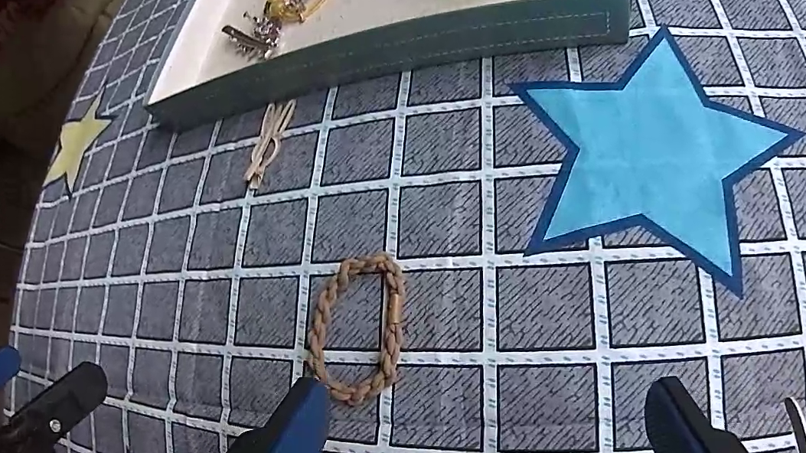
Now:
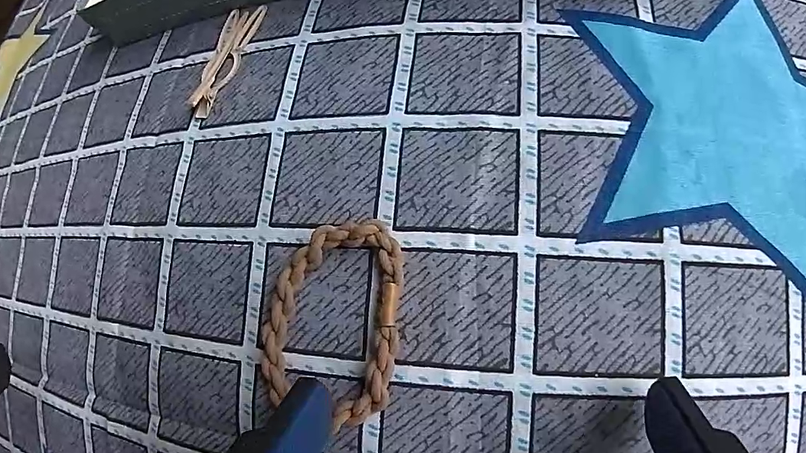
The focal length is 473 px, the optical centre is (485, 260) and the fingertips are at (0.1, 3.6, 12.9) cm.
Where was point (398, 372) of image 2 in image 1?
[402, 357]
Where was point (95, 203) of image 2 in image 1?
[172, 255]
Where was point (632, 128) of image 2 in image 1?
[563, 168]
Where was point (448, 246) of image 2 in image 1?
[434, 267]
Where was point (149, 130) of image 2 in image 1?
[213, 198]
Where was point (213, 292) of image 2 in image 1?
[272, 313]
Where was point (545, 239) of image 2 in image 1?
[501, 256]
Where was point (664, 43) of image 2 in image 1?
[590, 98]
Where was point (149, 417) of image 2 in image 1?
[221, 410]
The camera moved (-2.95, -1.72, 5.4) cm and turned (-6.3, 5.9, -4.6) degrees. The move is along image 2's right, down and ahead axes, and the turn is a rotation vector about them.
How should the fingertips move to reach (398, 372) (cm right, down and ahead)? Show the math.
Match in image 1: (402, 357)
Lens distortion: small
With the camera's turn undone = (402, 357) rotated by (6.3, -5.9, 4.6) degrees = (347, 297)
Parallax in y = 297 - 372 = -75 px
Pixels from centre = 297 - 260 = 37 px
Depth = (focal length * move down - pixels from centre * move ahead) / parallax = (473 * (-1.72) - 37 * 5.4) / (-75) = (-813.56 - 199.8) / (-75) = -1013.36 / (-75) = 13.5 cm
Right of the camera ≈ -2.6 cm
Down from the camera ≈ 3.3 cm
Offset = (right, down, depth) - fingertips = (-2.6, 3.3, 13.5) - (0.1, 3.6, 12.9) = (-2.7, -0.3, 0.6) cm
Between the fingers? maybe
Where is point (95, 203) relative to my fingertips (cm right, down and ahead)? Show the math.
Match in image 1: (172, 255)
Lens distortion: too large to triangulate
Depth ≈ 15.5 cm
Right of the camera ≈ -17.3 cm
Down from the camera ≈ -2.6 cm
Offset = (right, down, depth) - fingertips = (-17.3, -2.6, 15.5) - (0.1, 3.6, 12.9) = (-17.4, -6.2, 2.6) cm
Between the fingers? no
